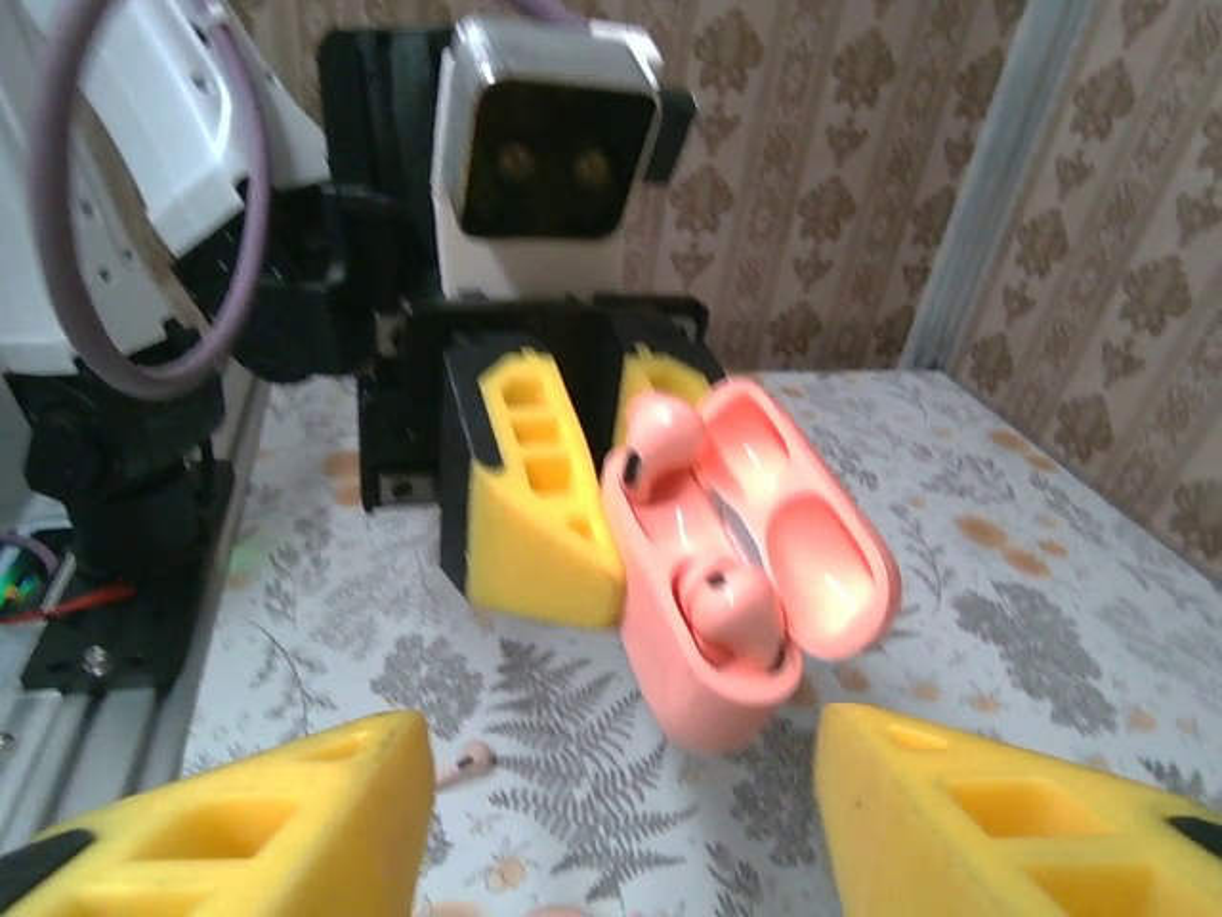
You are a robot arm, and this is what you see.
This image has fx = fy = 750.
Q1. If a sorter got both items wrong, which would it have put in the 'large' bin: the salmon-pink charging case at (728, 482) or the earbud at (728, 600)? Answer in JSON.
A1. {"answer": "the earbud"}

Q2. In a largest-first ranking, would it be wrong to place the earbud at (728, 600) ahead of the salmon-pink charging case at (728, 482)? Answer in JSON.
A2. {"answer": "yes"}

